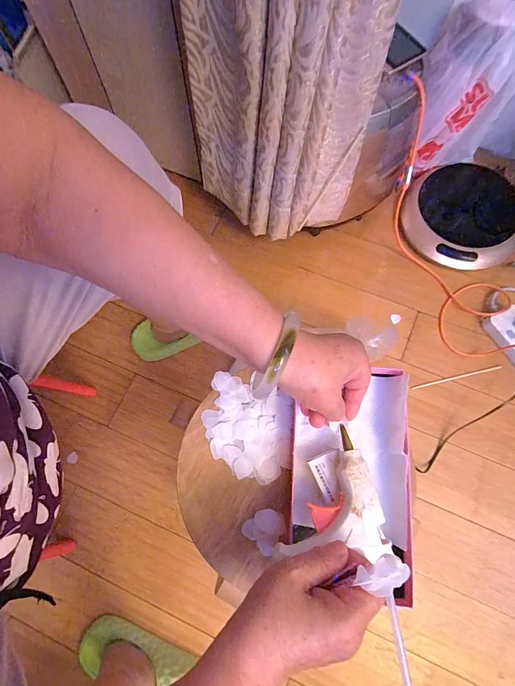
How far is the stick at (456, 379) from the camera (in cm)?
66.2
